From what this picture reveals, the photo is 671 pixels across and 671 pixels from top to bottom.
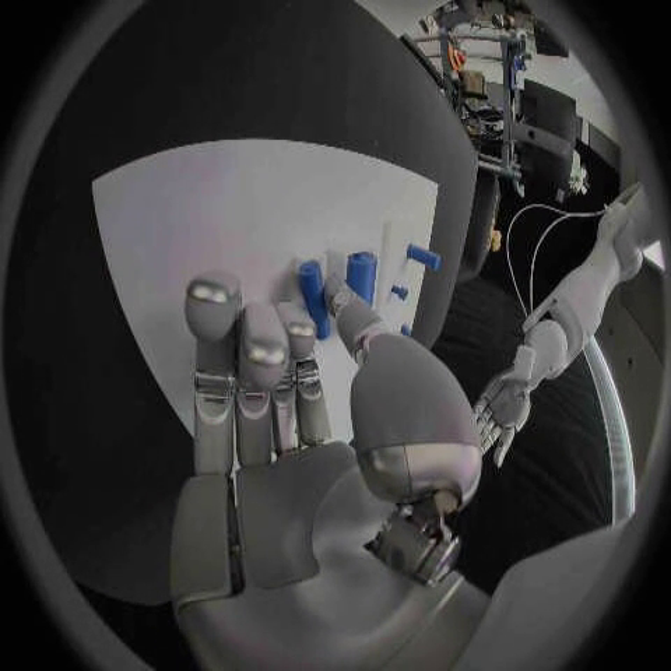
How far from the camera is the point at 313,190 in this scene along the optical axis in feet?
0.382

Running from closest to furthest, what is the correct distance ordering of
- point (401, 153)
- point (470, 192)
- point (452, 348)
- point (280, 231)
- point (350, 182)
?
point (280, 231) → point (350, 182) → point (401, 153) → point (470, 192) → point (452, 348)

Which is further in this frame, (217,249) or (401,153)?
(401,153)

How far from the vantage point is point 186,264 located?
81mm

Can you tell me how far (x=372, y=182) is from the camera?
0.148 meters

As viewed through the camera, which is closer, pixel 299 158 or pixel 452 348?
pixel 299 158

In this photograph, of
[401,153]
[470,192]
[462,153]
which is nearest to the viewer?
[401,153]

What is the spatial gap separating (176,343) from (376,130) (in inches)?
8.33

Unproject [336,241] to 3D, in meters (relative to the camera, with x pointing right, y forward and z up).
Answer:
(0.005, 0.147, 0.062)

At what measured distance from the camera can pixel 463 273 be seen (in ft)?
3.727

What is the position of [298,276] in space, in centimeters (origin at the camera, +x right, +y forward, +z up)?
(-2.1, 12.3, 3.2)

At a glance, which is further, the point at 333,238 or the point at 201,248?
the point at 333,238

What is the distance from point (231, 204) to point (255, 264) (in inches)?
1.32

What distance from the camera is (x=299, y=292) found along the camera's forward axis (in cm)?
14.2

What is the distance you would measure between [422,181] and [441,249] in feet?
0.647

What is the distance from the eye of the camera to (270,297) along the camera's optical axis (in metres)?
0.127

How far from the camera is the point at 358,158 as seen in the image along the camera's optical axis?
129 millimetres

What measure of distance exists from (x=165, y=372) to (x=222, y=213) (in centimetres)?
8.4

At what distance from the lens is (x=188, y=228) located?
7.5 centimetres

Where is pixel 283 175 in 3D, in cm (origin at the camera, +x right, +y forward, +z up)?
(-2.9, 9.9, 7.9)

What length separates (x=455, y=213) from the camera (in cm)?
35.9

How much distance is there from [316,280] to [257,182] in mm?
62

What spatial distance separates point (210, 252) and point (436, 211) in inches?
13.61
